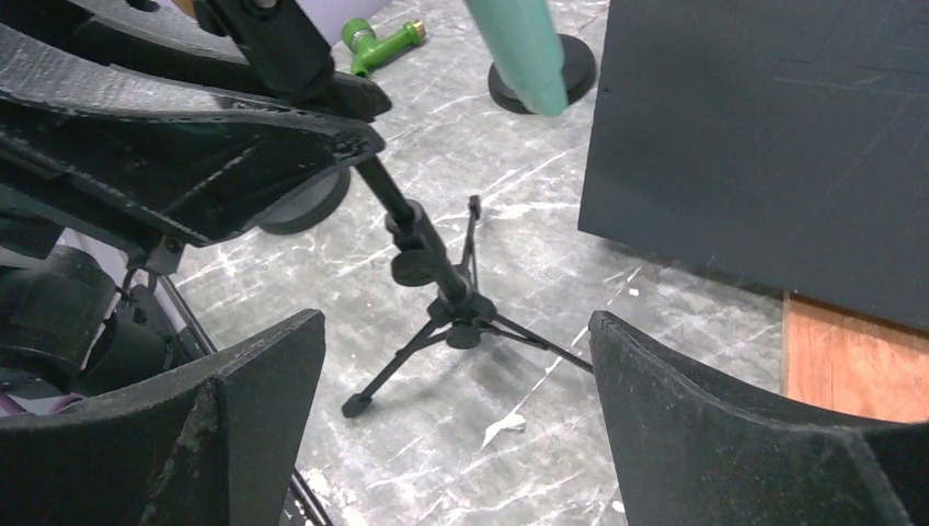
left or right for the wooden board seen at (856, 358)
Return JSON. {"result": "right"}
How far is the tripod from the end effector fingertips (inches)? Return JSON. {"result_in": 5.4}
